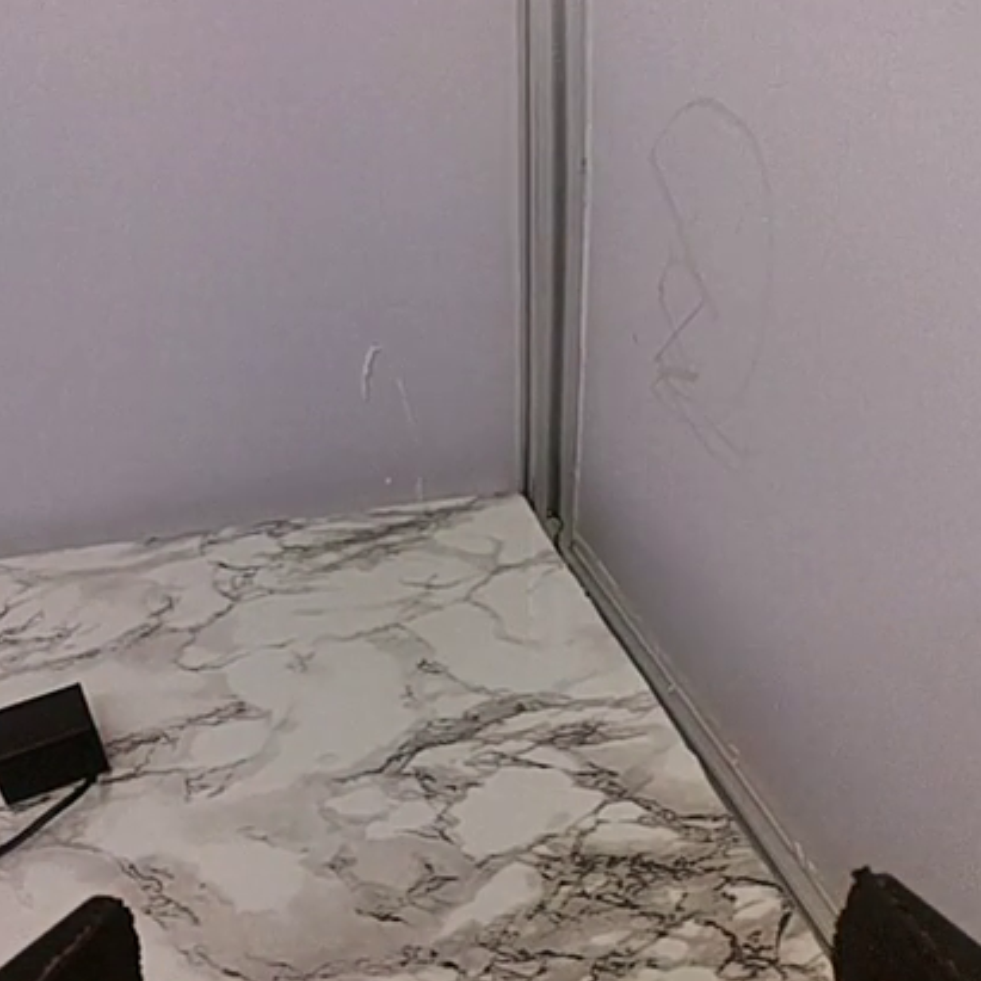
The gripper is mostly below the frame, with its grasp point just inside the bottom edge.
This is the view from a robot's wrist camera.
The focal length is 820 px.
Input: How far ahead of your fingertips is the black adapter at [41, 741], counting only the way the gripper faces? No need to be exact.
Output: About 16 cm.
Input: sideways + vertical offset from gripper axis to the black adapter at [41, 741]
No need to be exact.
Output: Go 17 cm left and 11 cm down.
